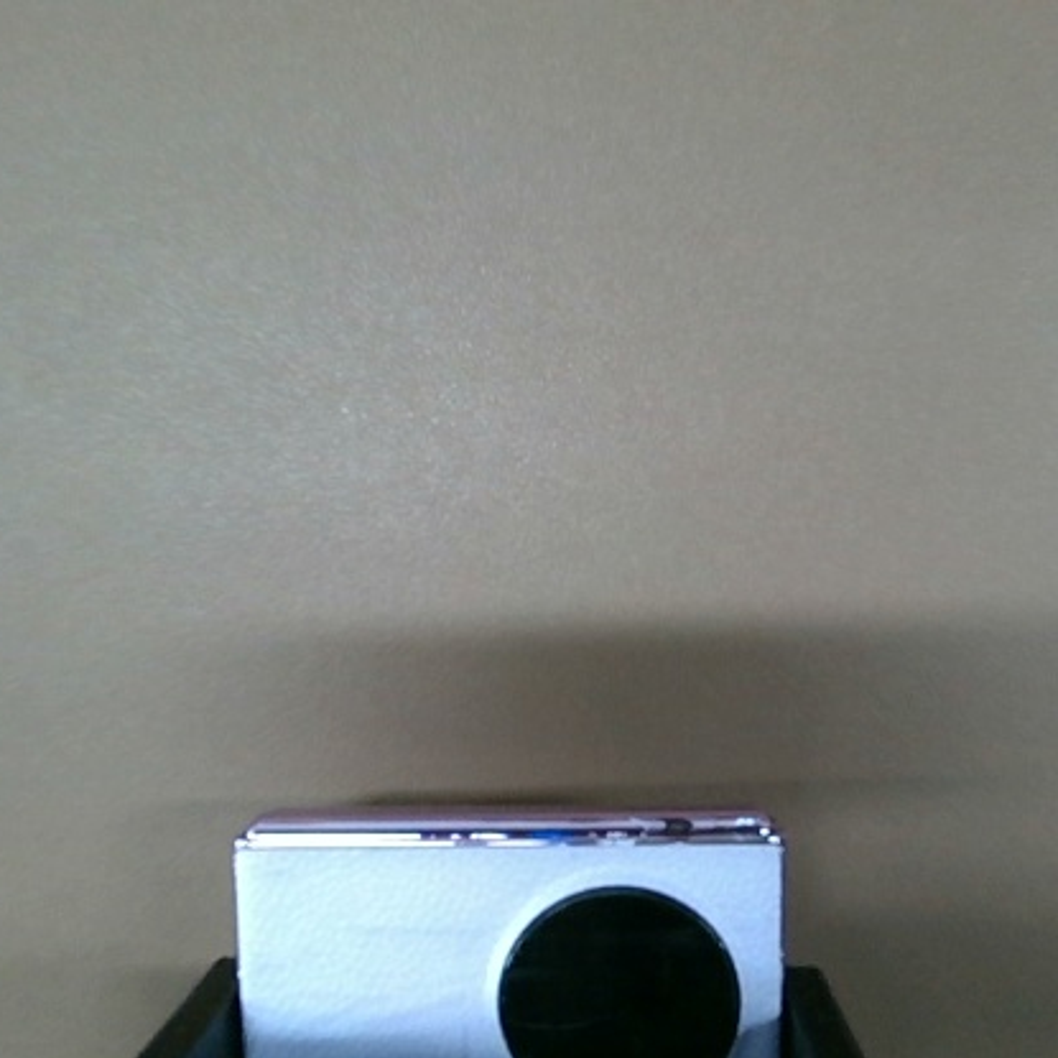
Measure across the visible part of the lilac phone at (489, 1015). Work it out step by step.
Actual size ≈ 7.2 cm
Edge pixels: (246, 1015), (778, 1015)
Size in the image = 778 - 246 = 532 px
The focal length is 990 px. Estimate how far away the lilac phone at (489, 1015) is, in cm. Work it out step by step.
Distance from the camera = focal length * actual size / size in the image = 990 * 7.2 / 532 = 13.4 cm
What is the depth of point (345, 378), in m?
0.163
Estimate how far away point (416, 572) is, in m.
0.165
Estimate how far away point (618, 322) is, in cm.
16.3
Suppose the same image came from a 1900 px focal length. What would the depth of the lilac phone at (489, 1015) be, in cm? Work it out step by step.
Distance from the camera = focal length * actual size / size in the image = 1900 * 7.2 / 532 = 25.7 cm
